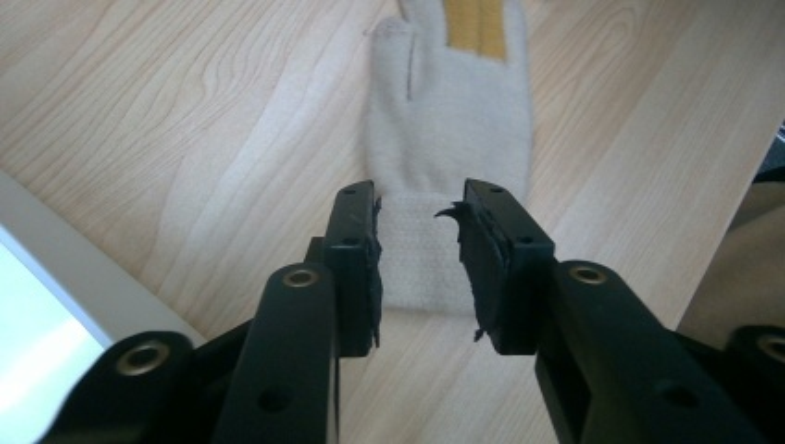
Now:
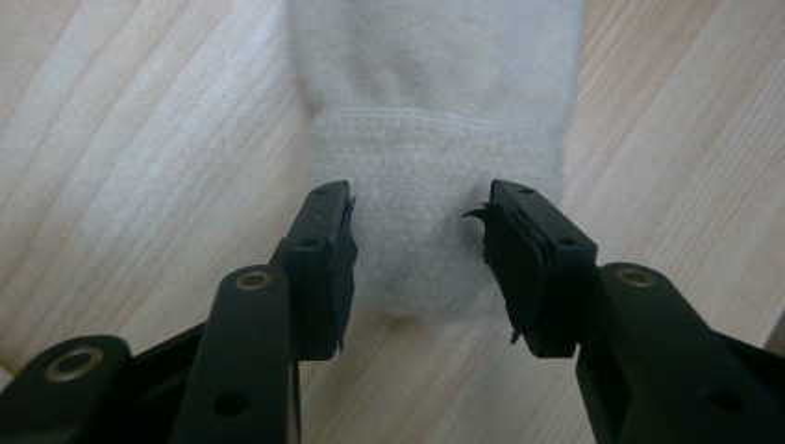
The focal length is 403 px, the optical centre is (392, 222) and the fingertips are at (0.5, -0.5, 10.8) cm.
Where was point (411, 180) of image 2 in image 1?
[437, 231]
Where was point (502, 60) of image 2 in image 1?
[486, 169]
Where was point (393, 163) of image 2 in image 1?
[427, 222]
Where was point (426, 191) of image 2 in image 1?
[446, 237]
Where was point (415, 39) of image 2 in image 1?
[438, 158]
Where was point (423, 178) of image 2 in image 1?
[444, 230]
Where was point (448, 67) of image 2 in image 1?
[456, 172]
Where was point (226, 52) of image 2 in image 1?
[326, 162]
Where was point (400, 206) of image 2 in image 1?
[431, 245]
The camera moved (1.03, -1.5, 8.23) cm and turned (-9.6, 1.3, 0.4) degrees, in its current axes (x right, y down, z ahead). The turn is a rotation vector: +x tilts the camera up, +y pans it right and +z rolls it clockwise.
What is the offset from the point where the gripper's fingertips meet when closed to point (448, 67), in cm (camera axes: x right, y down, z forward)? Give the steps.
Same point in image 1: (456, 172)
Lens distortion: small
With the camera's turn undone = (456, 172) rotated by (9.6, -1.3, -0.4) degrees = (448, 101)
Disparity in y = 101 − 67 = 34 px
Pixels from centre = 101 − 222 = -121 px
Depth = (focal length × move down − pixels from centre × move ahead) ÷ disparity = (403 × (-1.5) − (-121) × 8.23) ÷ 34 = (-604.5 − (-995.83)) ÷ 34 = 391.33 ÷ 34 = 11.5 cm
Right of the camera = (x − centre x) × depth ÷ focal length = (448 − 392) × 11.5 ÷ 403 = 1.6 cm
Down from the camera = (y − centre y) × depth ÷ focal length = (67 − 222) × 11.5 ÷ 403 = -4.4 cm
Offset = (right, down, depth) − fingertips = (1.6, -4.4, 11.5) − (0.5, -0.5, 10.8) = (1.1, -3.9, 0.7) cm
If I closed now, would that point be between the fingertips? no
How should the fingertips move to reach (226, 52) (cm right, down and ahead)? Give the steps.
Same point in image 1: (326, 162)
Lens distortion: small
With the camera's turn undone = (326, 162) rotated by (9.6, -1.3, -0.4) degrees = (313, 91)
Disparity in x = 313 − 226 = 87 px
Pixels from centre = 313 − 392 = -79 px
Depth = (focal length × move right − pixels from centre × move ahead) ÷ disparity = (403 × 1.03 − (-79) × 8.23) ÷ 87 = (415.09 − (-650.17)) ÷ 87 = 1065.26 ÷ 87 = 12.2 cm
Right of the camera = (x − centre x) × depth ÷ focal length = (226 − 392) × 12.2 ÷ 403 = -5.0 cm
Down from the camera = (y − centre y) × depth ÷ focal length = (52 − 222) × 12.2 ÷ 403 = -5.1 cm
Offset = (right, down, depth) − fingertips = (-5.0, -5.1, 12.2) − (0.5, -0.5, 10.8) = (-5.5, -4.6, 1.4) cm
If I closed now, would that point be between the fingertips? no
